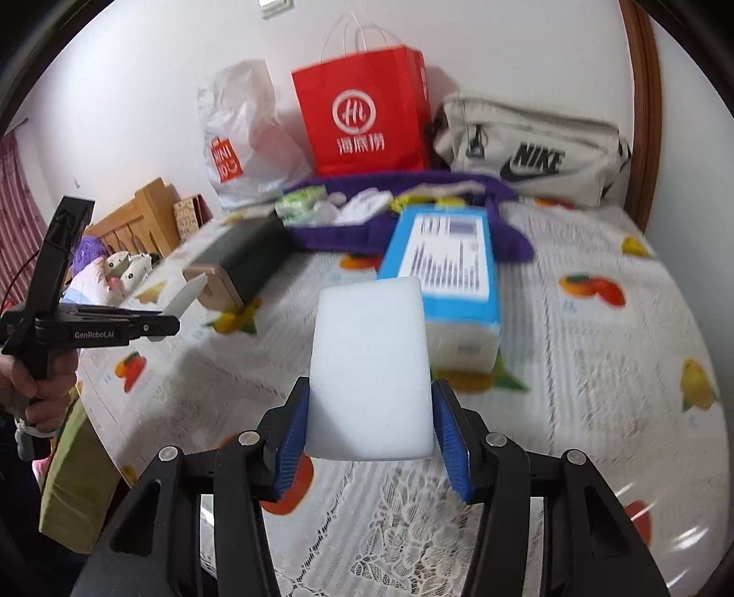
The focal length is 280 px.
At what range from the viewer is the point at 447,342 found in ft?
0.589

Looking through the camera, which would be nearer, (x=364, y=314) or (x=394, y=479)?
(x=364, y=314)

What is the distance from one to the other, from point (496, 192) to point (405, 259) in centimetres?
29.1

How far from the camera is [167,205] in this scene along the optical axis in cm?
80.5

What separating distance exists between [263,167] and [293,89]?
23.8 cm

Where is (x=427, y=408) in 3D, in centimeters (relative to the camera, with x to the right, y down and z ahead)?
(2.1, 3.7, 10.3)

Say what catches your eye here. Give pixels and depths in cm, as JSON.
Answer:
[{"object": "wooden headboard", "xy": [138, 216], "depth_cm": 82.8}, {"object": "white sponge block", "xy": [370, 368], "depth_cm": 11.5}]

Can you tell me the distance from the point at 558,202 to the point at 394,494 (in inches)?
19.61

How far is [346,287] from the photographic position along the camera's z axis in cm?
14.1

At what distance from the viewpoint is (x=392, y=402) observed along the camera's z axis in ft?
0.350

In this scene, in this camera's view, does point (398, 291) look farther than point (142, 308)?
No

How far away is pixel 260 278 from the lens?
312 millimetres

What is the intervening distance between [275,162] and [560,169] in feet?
1.727

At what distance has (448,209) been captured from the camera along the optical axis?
0.264 meters

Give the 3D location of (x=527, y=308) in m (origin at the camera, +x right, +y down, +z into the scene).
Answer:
(0.142, -0.004, 0.233)

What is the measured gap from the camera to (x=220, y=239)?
310mm

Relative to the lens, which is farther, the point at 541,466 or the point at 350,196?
the point at 350,196

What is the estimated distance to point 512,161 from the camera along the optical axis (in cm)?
37.2
